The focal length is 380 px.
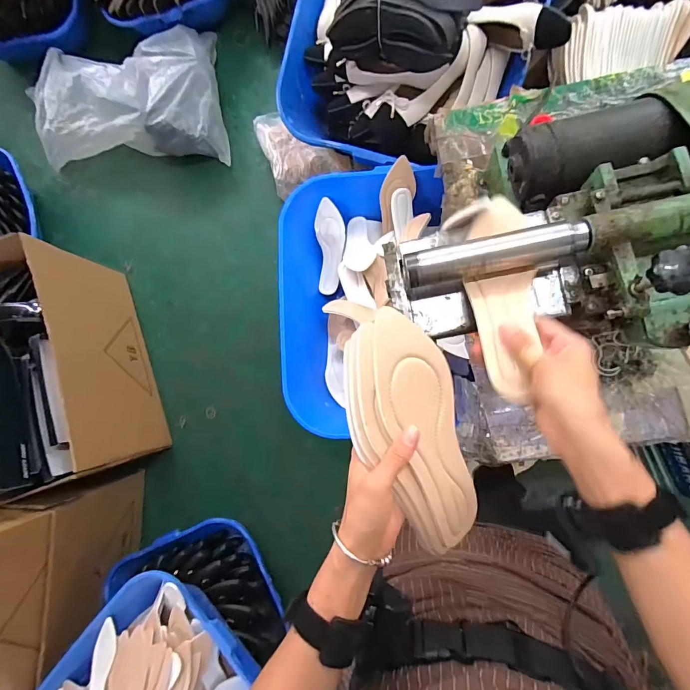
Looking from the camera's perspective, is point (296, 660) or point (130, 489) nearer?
point (296, 660)

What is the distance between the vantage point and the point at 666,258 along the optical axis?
1.006 ft

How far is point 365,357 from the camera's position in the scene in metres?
0.32

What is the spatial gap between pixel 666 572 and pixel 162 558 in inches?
50.95

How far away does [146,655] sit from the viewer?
0.89m

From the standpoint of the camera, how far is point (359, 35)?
75.2 cm

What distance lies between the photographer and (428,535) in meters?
0.35

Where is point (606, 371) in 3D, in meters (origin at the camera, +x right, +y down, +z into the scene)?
(0.398, 0.040, 0.581)

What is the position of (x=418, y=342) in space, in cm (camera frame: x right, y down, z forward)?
(6.5, -0.2, 34.1)

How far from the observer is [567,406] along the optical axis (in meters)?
0.31

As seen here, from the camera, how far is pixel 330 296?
0.97 m

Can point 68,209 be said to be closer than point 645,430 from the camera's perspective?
No

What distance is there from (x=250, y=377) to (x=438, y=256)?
3.632 ft

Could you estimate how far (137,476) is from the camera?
4.352 feet

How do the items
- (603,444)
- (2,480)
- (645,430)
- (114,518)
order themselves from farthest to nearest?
(114,518)
(2,480)
(645,430)
(603,444)

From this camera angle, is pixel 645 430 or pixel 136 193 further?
pixel 136 193

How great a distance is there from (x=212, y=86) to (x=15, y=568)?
5.085 ft

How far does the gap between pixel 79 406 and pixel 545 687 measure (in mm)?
1173

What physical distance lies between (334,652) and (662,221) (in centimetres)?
47.8

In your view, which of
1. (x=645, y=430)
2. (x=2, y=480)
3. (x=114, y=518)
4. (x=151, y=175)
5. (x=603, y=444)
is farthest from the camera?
(x=151, y=175)

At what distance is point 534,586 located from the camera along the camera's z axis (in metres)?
0.44

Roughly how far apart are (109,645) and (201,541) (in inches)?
12.61

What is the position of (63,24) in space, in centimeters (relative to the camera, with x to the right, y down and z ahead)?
(-107.4, -122.3, 145.4)
